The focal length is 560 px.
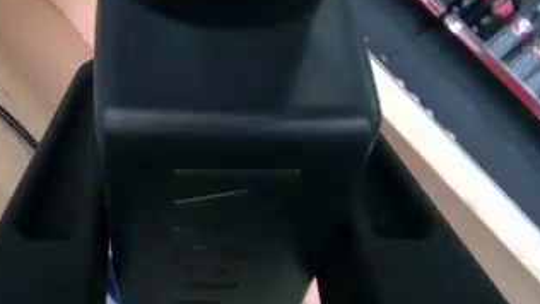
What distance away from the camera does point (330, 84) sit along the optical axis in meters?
0.07

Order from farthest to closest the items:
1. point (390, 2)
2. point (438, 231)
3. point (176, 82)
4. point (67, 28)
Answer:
1. point (390, 2)
2. point (67, 28)
3. point (438, 231)
4. point (176, 82)

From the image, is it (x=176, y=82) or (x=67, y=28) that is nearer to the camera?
(x=176, y=82)

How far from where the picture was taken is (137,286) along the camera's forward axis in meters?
0.10

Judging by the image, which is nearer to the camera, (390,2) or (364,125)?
(364,125)

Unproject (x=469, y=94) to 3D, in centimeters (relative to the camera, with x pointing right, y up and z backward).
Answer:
(59.2, 18.0, -182.9)

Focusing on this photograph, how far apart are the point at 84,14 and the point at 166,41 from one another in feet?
1.51

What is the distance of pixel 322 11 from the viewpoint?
0.08 metres

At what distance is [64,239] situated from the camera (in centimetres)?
7.7

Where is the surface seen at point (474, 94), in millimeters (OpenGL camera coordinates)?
(605, 180, -1825)

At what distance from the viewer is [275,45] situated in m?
0.07

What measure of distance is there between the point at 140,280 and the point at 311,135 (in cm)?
4.4

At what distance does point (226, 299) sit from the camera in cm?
10.2

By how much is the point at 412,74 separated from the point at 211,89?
185.4 cm

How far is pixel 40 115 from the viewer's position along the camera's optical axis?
36.2 centimetres

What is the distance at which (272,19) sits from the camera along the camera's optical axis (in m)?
0.07

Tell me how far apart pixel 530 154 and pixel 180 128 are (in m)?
1.90

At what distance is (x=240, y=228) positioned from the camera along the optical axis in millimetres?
83

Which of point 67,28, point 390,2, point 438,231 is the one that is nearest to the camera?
point 438,231

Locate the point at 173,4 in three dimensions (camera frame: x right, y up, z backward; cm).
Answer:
(-1.2, 1.9, -6.9)

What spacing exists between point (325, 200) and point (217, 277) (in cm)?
2.6

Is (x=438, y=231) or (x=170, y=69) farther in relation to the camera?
(x=438, y=231)

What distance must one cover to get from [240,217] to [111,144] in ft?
0.07
